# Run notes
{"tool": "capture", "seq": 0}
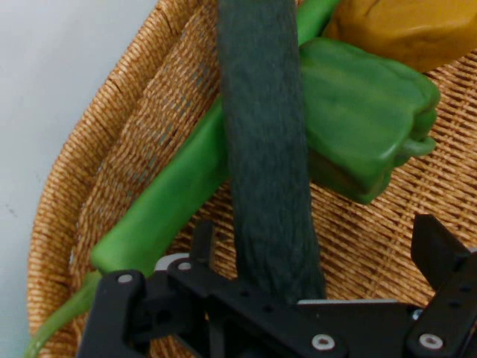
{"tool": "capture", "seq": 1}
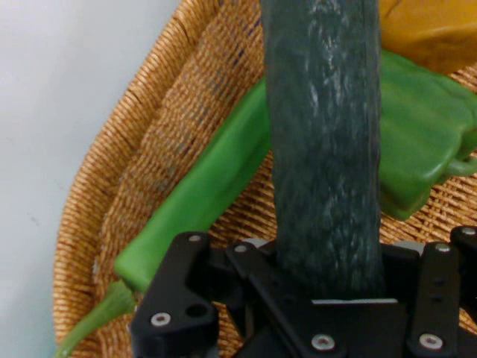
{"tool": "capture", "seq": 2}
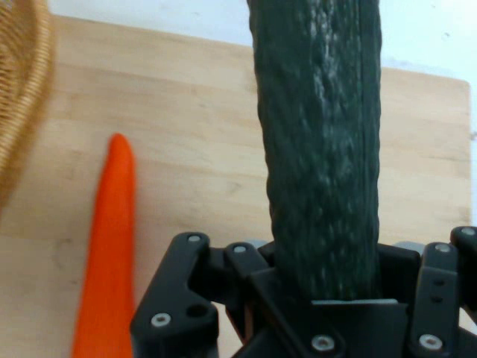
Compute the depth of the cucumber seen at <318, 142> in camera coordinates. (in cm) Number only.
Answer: 11.9
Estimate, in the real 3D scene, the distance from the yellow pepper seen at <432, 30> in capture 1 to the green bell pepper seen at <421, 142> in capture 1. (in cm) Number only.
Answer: 6.7
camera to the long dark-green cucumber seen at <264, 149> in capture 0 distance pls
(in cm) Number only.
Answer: 18.8
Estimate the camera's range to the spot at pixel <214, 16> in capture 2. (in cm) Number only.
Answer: 39.8
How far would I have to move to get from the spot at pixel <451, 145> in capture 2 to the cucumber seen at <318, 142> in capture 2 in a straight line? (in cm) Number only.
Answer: 30.3
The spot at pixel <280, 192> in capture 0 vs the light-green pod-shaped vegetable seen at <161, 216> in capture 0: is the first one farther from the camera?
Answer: No
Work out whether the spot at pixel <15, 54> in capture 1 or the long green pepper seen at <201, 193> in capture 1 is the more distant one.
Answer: spot at pixel <15, 54> in capture 1
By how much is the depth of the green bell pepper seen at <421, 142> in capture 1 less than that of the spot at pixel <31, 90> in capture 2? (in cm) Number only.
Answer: 11.7
